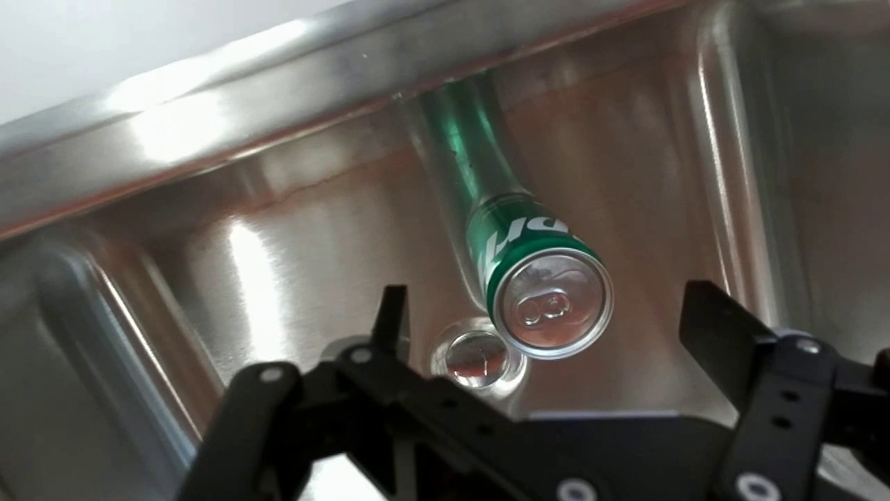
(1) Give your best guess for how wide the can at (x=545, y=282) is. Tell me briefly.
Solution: 50 mm wide.
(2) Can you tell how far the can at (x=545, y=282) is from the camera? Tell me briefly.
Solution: That's 221 mm.
